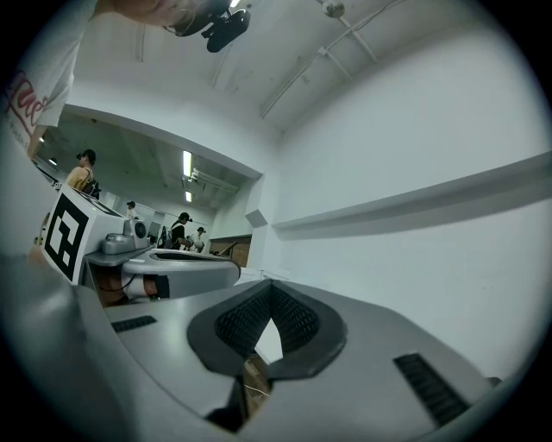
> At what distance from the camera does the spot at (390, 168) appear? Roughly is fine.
56 cm
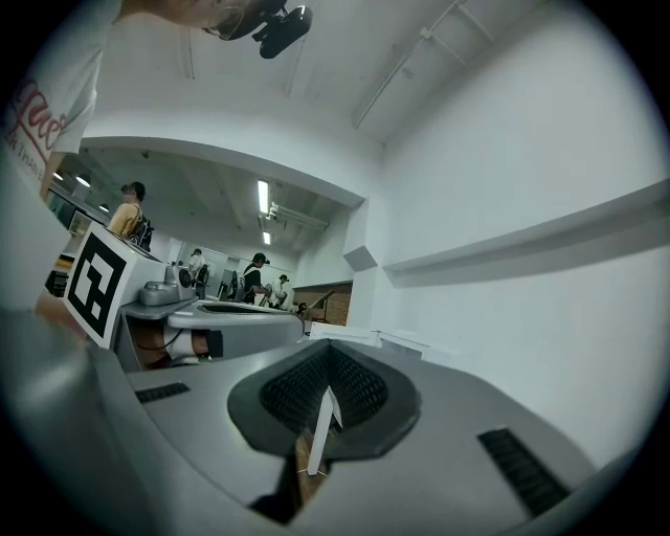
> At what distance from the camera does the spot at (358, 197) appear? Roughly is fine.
148 cm
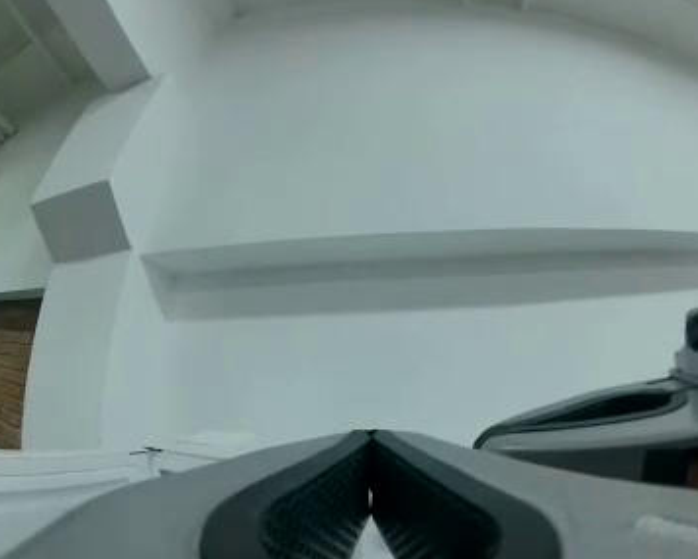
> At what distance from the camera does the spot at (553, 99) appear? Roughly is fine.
88 cm
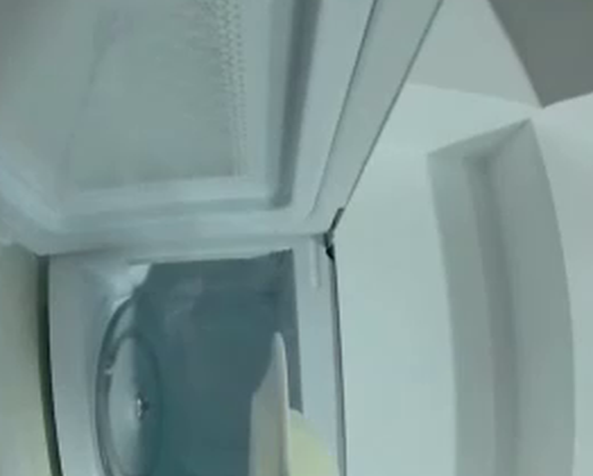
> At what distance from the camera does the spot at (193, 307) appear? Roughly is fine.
50 cm
